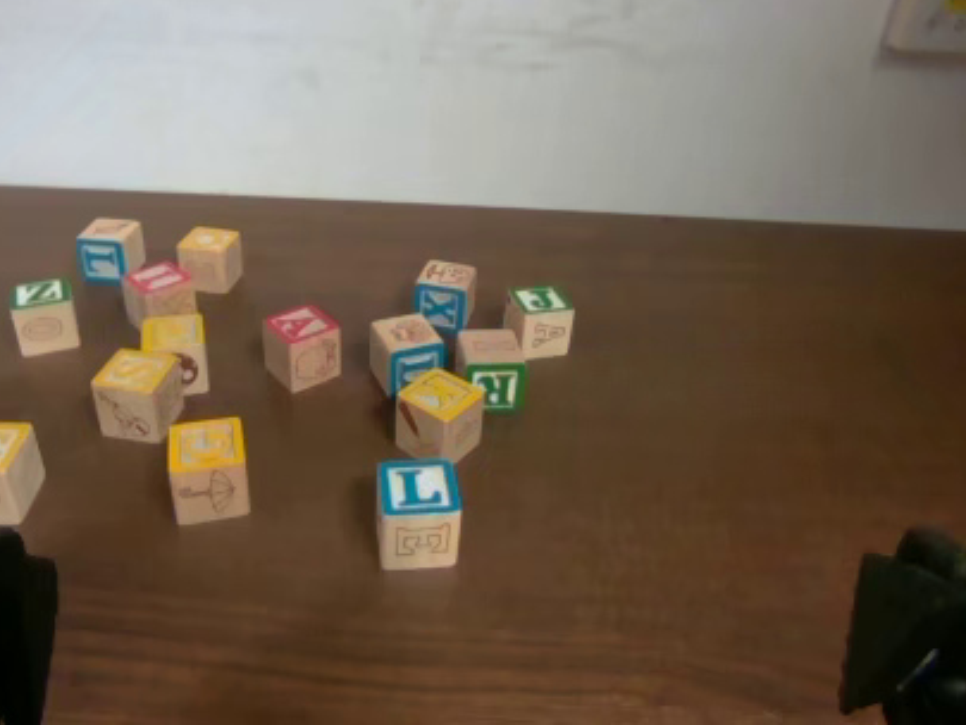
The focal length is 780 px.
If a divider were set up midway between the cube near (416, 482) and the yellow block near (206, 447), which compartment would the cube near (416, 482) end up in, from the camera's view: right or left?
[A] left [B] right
B
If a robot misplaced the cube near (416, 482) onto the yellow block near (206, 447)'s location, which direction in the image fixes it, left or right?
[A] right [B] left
A
